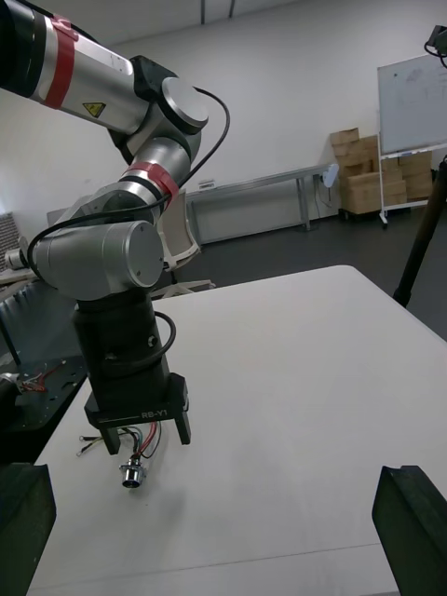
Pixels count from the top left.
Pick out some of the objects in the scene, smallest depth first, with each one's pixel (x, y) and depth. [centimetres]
1. metal connector with wires: [134, 473]; 48.3 cm
2. black tripod: [431, 203]; 101.1 cm
3. office chair: [180, 246]; 303.3 cm
4. whiteboard: [413, 93]; 399.7 cm
5. cardboard box: [425, 158]; 448.3 cm
6. cardboard box: [387, 165]; 451.4 cm
7. cardboard box: [412, 169]; 453.5 cm
8. cardboard box: [419, 180]; 456.9 cm
9. cardboard box: [372, 179]; 457.3 cm
10. cardboard box: [413, 192]; 462.8 cm
11. cardboard box: [369, 142]; 468.2 cm
12. cardboard box: [356, 146]; 474.3 cm
13. cardboard box: [343, 137]; 474.9 cm
14. cardboard box: [358, 157]; 478.5 cm
15. cardboard box: [365, 168]; 482.8 cm
16. long grey table: [299, 175]; 492.2 cm

